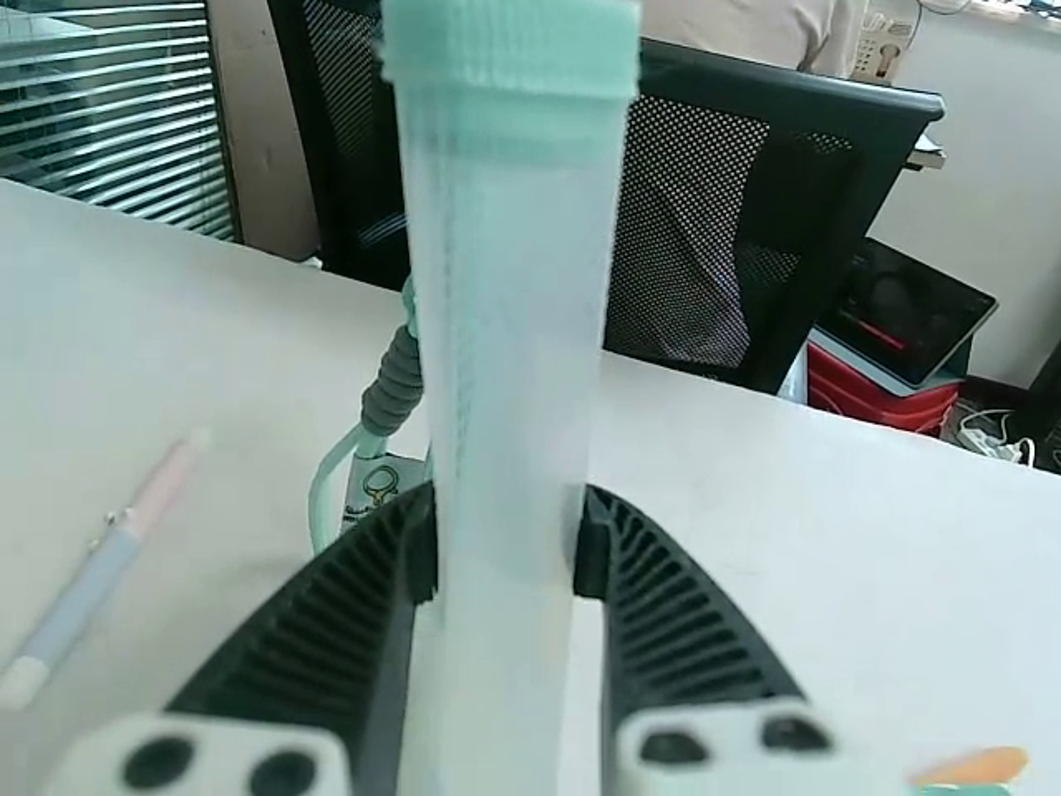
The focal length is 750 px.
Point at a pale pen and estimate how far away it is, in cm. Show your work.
Location: (100, 572)
Opposite edges: (86, 558), (119, 581)
Size in the image = sqrt((119 - 86)**2 + (581 - 558)**2) = 40 px
True size ~ 1.4 cm
Depth = focal length * true size / size in the image = 750 * 1.4 / 40 = 26.2 cm
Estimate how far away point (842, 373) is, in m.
1.298
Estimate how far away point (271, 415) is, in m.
0.325
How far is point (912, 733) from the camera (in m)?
0.262
